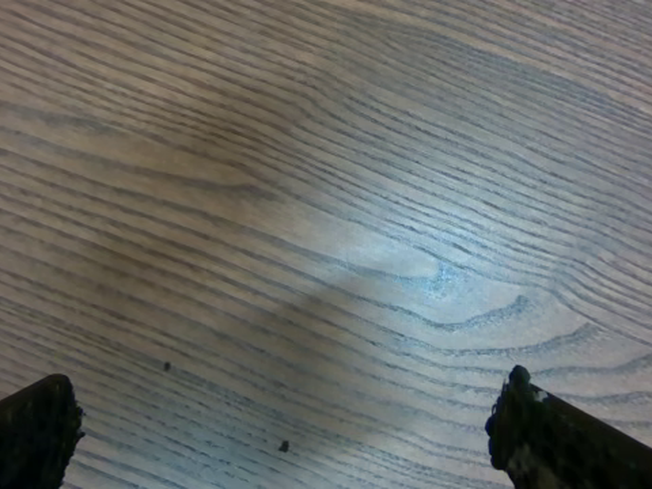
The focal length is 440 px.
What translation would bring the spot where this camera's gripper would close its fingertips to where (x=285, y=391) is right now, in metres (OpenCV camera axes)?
(-0.009, 0.027, 0.086)

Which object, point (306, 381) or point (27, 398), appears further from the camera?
point (306, 381)

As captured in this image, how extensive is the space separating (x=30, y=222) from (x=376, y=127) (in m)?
0.148

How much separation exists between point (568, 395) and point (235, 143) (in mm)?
174

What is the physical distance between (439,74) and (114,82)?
0.135 m

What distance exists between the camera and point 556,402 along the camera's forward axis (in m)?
0.084

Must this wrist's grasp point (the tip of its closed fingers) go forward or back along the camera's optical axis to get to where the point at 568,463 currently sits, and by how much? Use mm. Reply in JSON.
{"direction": "back", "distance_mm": 17}

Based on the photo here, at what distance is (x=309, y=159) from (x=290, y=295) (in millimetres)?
56

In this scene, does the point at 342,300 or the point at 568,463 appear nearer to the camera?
the point at 568,463

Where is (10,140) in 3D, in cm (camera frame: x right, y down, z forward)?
(-13.0, -4.3, 17.2)

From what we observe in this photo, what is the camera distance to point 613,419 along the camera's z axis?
0.191m

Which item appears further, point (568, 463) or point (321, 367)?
point (321, 367)

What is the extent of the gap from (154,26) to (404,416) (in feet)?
0.630

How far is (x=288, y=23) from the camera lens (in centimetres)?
18.2

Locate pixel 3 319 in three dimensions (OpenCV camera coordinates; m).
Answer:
(-0.133, 0.031, 0.172)

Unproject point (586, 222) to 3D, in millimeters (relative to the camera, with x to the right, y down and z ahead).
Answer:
(108, -9, 191)

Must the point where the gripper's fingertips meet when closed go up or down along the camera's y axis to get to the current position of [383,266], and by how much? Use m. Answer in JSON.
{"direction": "up", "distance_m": 0.025}

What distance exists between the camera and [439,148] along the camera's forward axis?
18.6cm

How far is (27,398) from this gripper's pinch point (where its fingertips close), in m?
0.051

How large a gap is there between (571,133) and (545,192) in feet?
0.089

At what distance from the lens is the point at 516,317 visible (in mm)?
189

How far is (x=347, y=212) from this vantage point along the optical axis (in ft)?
0.601

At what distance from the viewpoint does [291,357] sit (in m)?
0.181

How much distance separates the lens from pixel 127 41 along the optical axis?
0.176 meters

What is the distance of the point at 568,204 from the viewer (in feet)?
0.624
